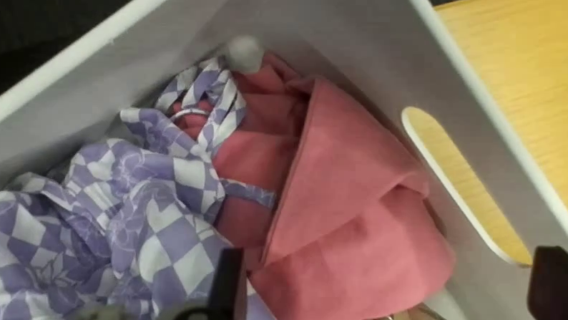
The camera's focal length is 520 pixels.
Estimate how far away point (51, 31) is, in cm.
96.6
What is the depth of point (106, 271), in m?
0.236
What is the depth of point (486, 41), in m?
0.376
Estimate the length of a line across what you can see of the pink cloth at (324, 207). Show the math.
True size ≈ 16.2 cm
Endpoints: (239, 74), (392, 312)
Size in the image = sqrt((392 - 239)^2 + (312 - 74)^2) = 283 px
